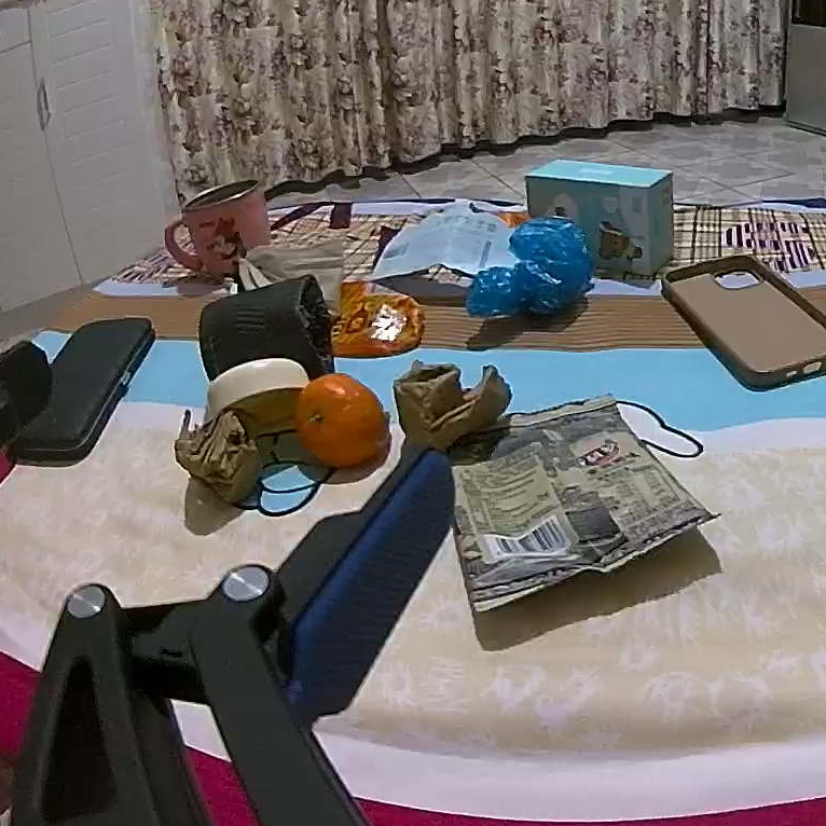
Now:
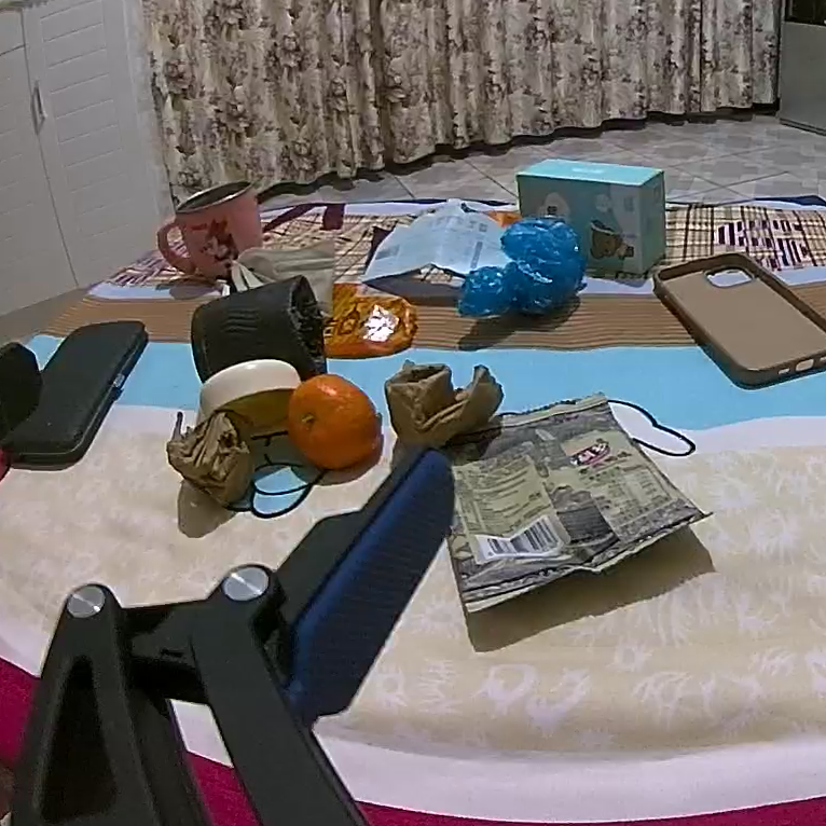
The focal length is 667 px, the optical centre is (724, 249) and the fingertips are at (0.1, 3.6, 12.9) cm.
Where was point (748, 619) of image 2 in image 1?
[756, 620]
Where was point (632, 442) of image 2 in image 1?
[640, 443]
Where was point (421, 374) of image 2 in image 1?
[430, 374]
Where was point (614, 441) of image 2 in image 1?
[622, 442]
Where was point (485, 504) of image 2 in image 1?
[494, 503]
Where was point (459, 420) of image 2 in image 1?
[468, 419]
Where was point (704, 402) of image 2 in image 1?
[712, 404]
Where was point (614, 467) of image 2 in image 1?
[622, 468]
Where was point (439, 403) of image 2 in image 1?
[448, 403]
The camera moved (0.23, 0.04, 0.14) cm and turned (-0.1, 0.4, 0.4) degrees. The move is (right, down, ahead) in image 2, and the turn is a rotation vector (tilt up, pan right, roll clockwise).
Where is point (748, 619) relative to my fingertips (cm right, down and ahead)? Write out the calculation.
Same point in image 1: (756, 620)
Lens distortion: too large to triangulate
Depth by eye ≈ 21.7 cm
Right of the camera ≈ 0.9 cm
Down from the camera ≈ 13.6 cm
Offset = (right, down, depth) − fingertips = (0.9, 13.6, 21.7) − (0.1, 3.6, 12.9) = (0.8, 10.0, 8.8) cm
Is that point where the fingertips would close? no
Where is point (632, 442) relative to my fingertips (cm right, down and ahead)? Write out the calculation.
Same point in image 1: (640, 443)
Lens distortion: small
Corrected for the turn = (640, 443) rotated by (0.1, -0.4, -0.4) degrees = (637, 443)
Shift in x = 637 − 632 = 5 px, too small to triangulate
Depth by eye ≈ 30.1 cm
Right of the camera ≈ -4.3 cm
Down from the camera ≈ 9.1 cm
Offset = (right, down, depth) − fingertips = (-4.3, 9.1, 30.1) − (0.1, 3.6, 12.9) = (-4.4, 5.5, 17.2) cm
Is that point where the fingertips would close? no
